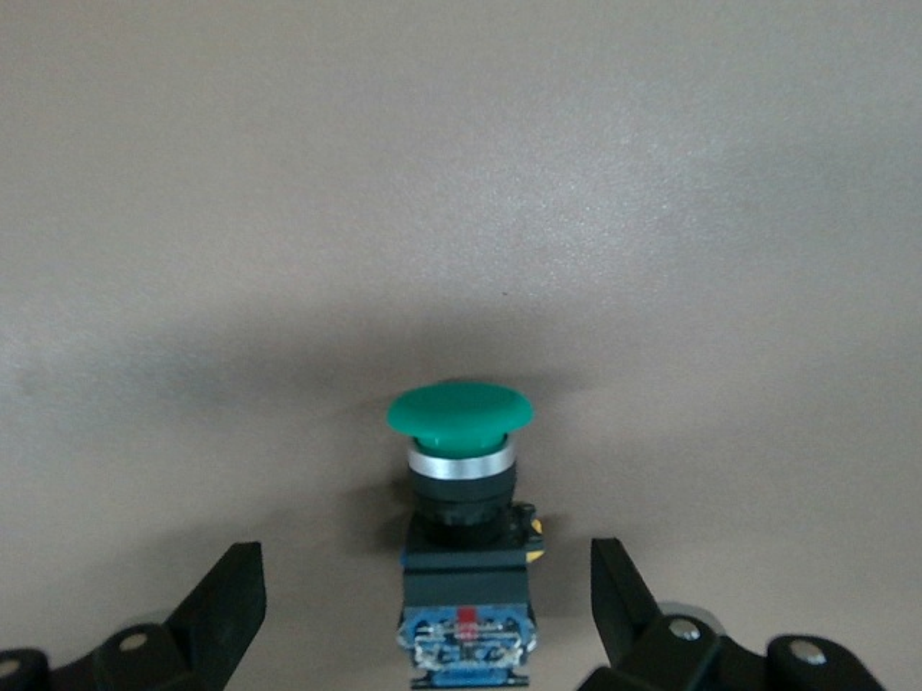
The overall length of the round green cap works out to 1.5 inches.
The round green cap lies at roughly 5.9 inches from the camera.
